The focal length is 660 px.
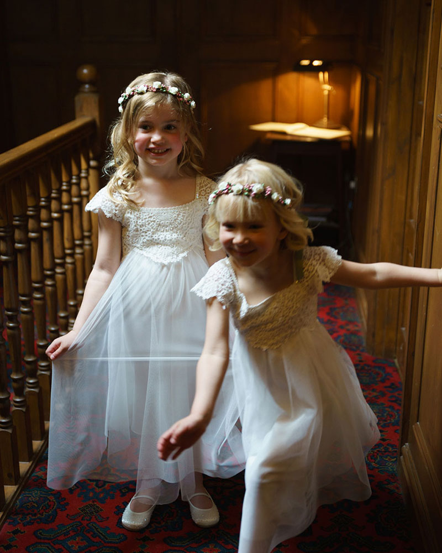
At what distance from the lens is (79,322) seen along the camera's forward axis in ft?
6.33

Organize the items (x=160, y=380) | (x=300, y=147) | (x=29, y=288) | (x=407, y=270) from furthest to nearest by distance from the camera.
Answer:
1. (x=300, y=147)
2. (x=29, y=288)
3. (x=160, y=380)
4. (x=407, y=270)

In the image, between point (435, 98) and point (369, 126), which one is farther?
point (369, 126)

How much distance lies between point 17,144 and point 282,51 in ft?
6.71

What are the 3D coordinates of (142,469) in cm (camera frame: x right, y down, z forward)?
(-23, 57, 193)

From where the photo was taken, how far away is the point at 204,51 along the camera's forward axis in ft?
15.2

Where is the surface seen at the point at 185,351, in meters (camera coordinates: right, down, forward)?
(-0.10, 0.22, 1.91)

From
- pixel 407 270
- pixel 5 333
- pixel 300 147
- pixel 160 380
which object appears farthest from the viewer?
pixel 300 147

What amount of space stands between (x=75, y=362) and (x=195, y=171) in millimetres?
714

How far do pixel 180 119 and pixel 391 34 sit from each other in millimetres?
1270

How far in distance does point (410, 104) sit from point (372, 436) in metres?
1.55

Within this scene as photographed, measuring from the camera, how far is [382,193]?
2900 millimetres

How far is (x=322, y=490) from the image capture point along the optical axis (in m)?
1.77

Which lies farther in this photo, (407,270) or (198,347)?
(198,347)

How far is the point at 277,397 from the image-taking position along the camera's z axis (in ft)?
5.31

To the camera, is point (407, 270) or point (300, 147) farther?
point (300, 147)

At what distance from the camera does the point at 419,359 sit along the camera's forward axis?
1.96 m

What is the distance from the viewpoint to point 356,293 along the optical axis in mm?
3812

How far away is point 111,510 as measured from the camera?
6.77 feet

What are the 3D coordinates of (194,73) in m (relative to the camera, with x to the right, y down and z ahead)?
(-0.19, -1.44, 4.67)

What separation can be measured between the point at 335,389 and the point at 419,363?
0.41 metres

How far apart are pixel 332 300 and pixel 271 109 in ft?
5.34

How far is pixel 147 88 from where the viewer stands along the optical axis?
76.1 inches
